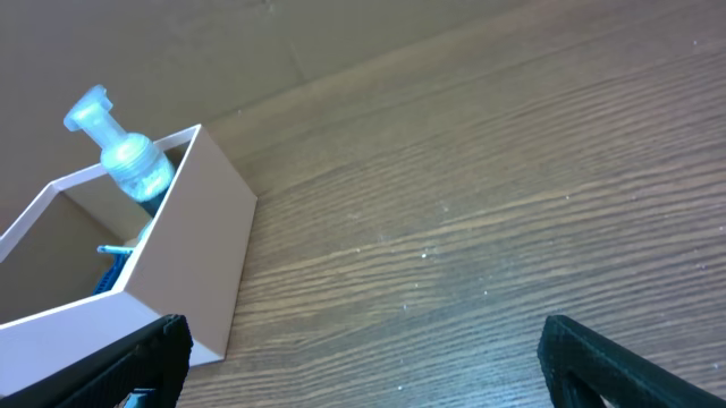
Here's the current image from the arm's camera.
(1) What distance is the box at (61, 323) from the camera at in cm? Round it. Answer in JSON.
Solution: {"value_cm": 23}
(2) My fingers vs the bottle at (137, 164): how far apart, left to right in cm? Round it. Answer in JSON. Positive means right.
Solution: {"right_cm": -18}
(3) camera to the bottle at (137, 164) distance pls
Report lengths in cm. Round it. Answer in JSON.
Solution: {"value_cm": 30}
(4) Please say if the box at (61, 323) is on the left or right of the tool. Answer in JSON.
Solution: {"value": "left"}
